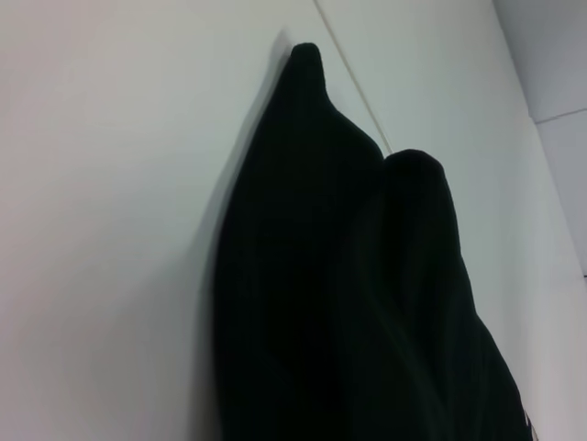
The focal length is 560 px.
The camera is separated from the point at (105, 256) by 0.145 meters.
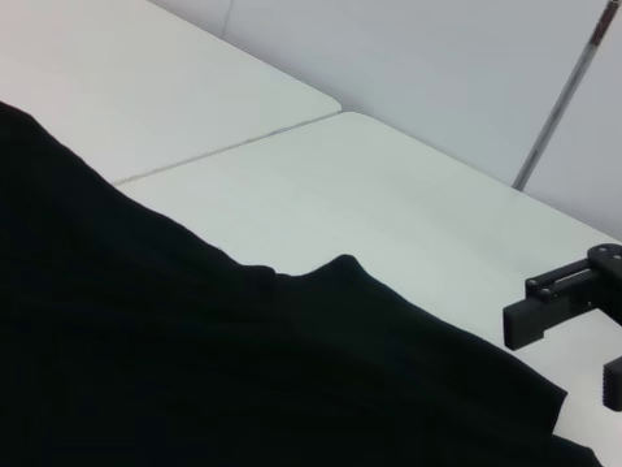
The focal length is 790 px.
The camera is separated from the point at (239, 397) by 0.378 meters.
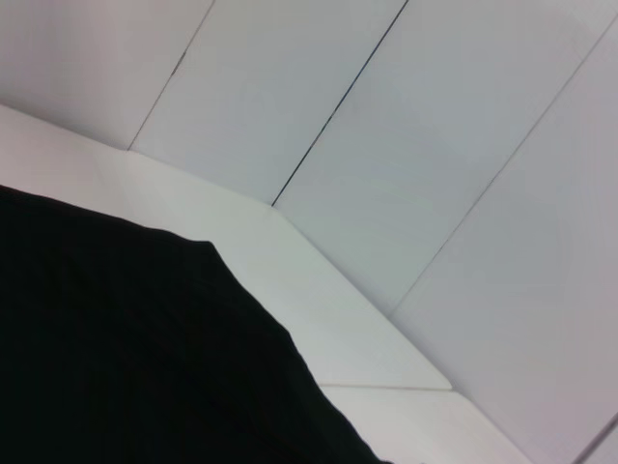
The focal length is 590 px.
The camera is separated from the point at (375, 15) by 1.139 meters.
